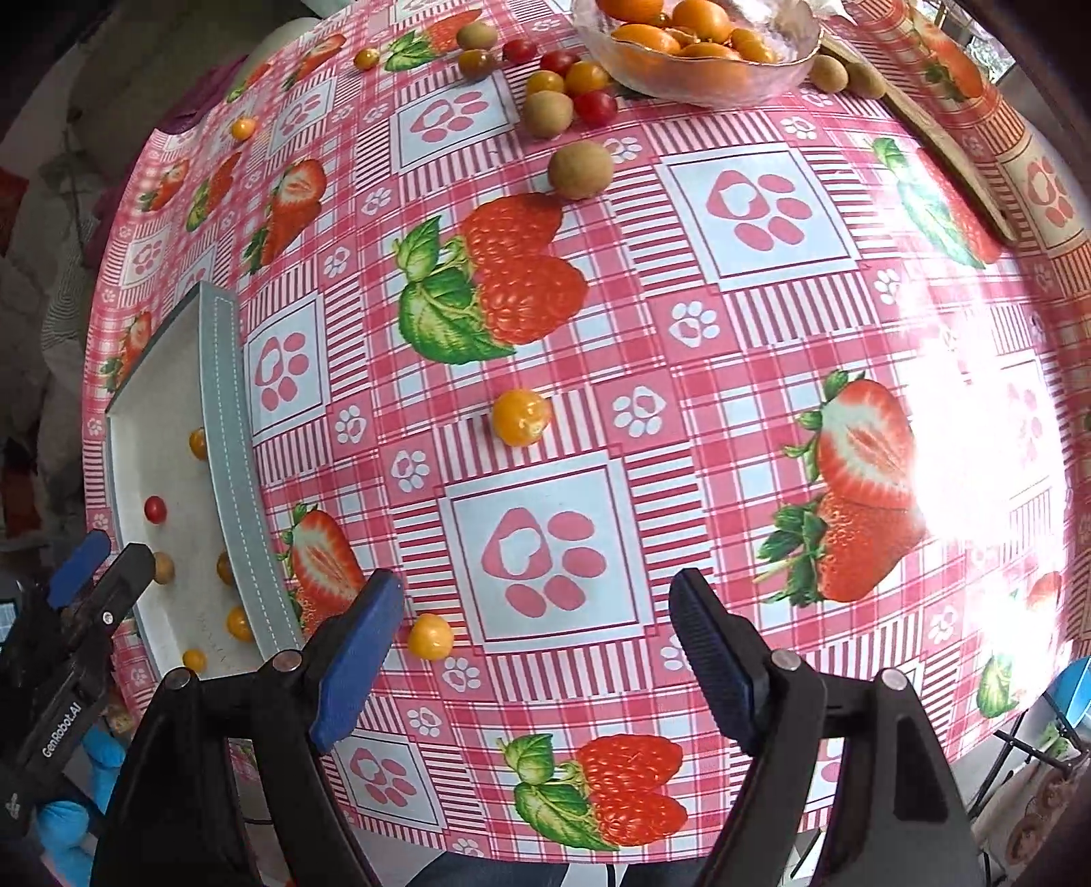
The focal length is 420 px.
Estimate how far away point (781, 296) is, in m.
0.136
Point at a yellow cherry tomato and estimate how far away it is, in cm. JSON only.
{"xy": [429, 636], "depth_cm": 15.9}
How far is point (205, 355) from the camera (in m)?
0.181
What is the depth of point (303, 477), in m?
0.196
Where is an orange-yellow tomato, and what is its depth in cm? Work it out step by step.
Location: (520, 414)
Endpoints: (503, 441), (535, 392)
Apparent span = √((535 − 503)² + (441 − 392)²) = 59 px
Real span ≈ 2.1 cm
Depth = focal length × real span ÷ apparent span = 420 × 2.1 ÷ 59 = 14.9 cm
